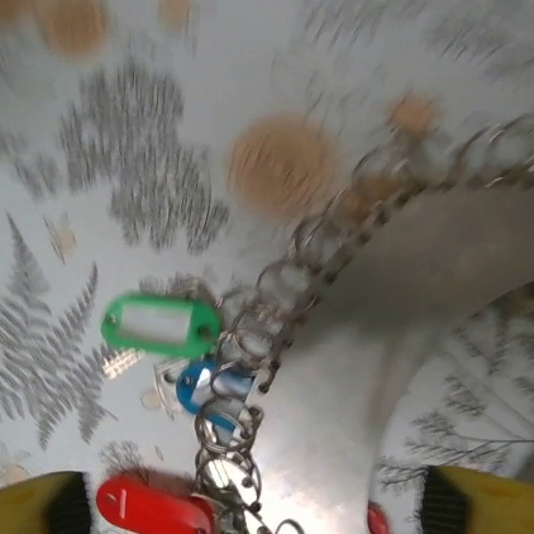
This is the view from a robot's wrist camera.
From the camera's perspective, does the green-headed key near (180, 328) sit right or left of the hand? left
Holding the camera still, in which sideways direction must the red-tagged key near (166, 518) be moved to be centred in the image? right
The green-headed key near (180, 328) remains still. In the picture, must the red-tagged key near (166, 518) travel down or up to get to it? up
